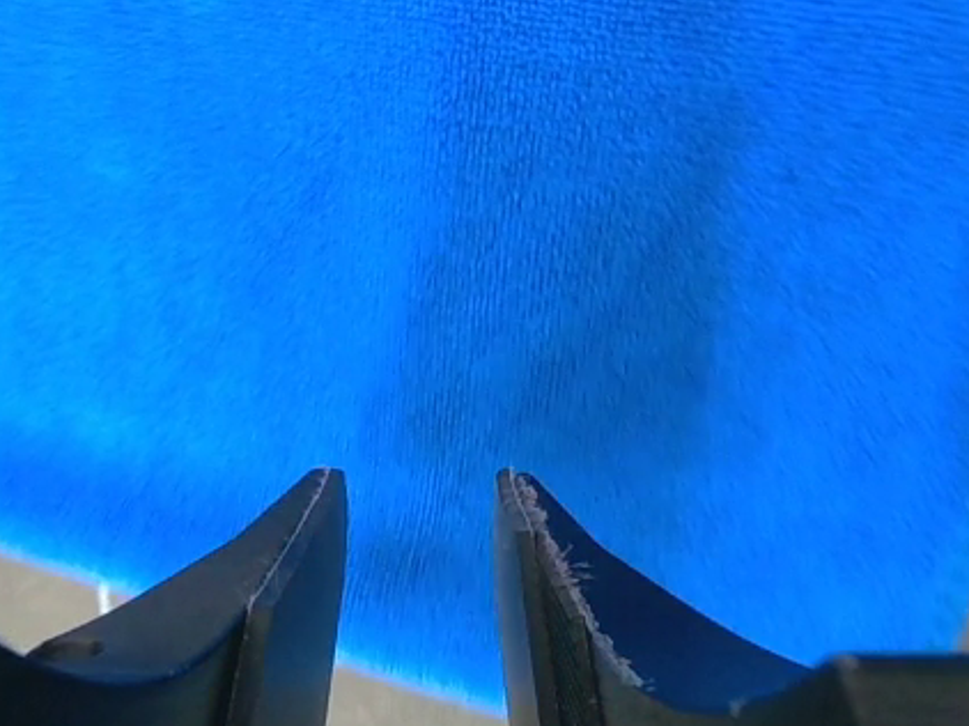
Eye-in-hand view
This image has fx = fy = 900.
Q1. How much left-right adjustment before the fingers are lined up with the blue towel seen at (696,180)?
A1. Measured left/right from the fingertips, the blue towel seen at (696,180) sits 4.0 cm to the right.

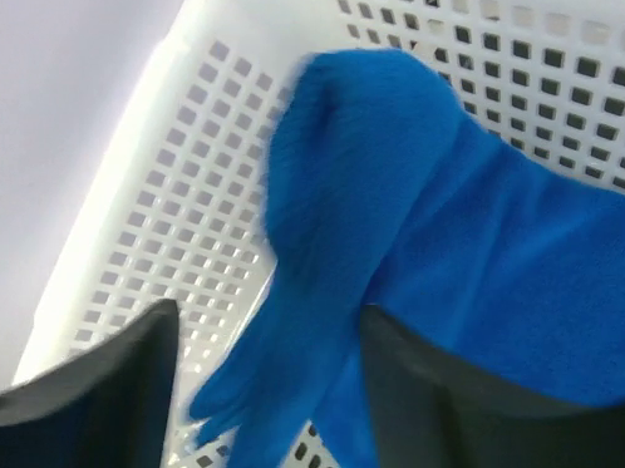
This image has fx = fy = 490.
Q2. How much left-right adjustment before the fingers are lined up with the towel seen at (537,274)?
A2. Measured left/right from the fingertips, the towel seen at (537,274) sits 10.7 cm to the right.

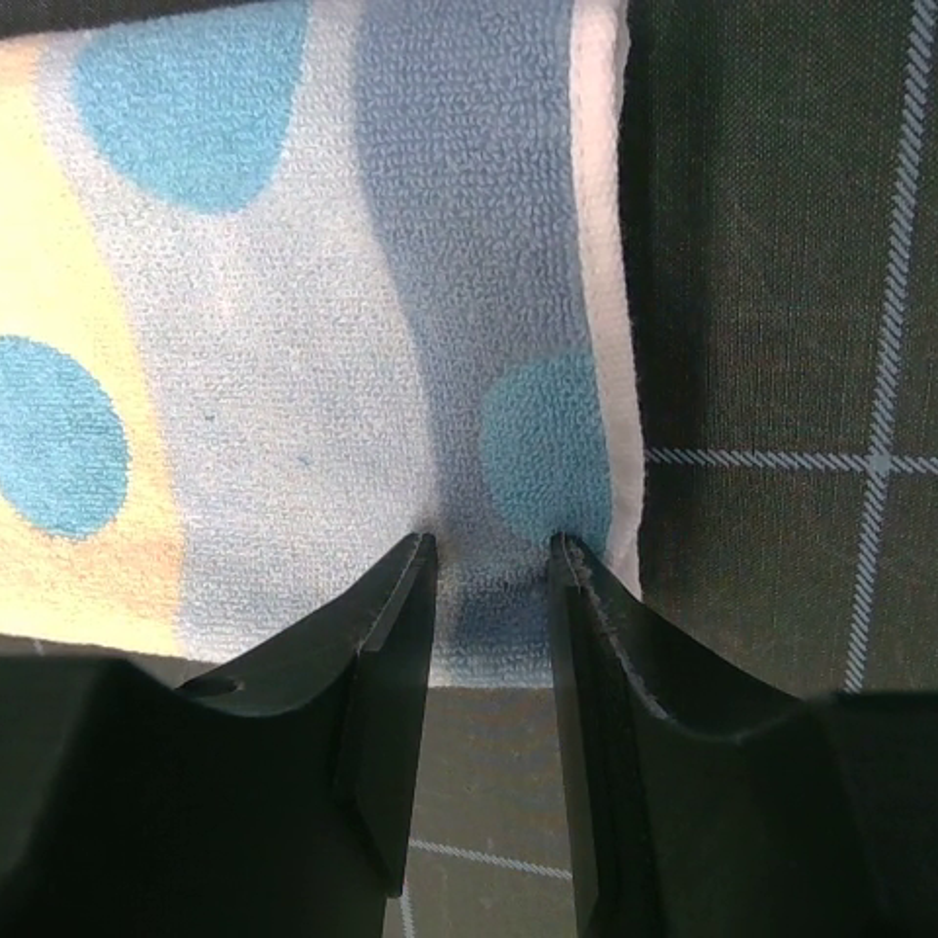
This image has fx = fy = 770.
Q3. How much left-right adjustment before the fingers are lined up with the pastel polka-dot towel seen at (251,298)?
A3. Measured left/right from the fingertips, the pastel polka-dot towel seen at (251,298) sits 4.5 cm to the left.

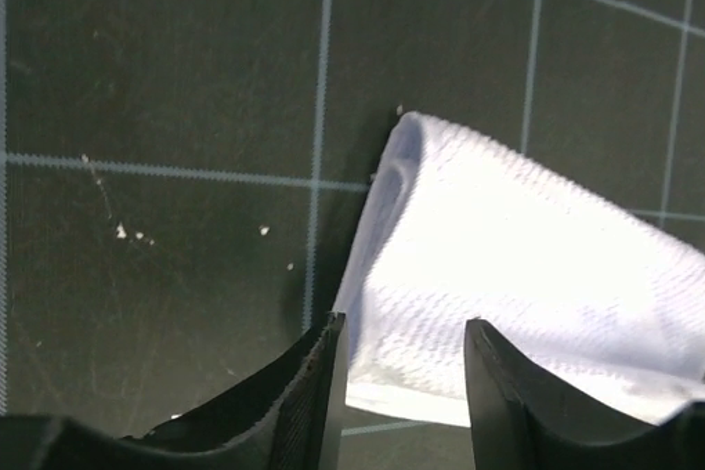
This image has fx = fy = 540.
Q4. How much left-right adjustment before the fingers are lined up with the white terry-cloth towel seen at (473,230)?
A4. Measured left/right from the fingertips, the white terry-cloth towel seen at (473,230) sits 2.7 cm to the right.

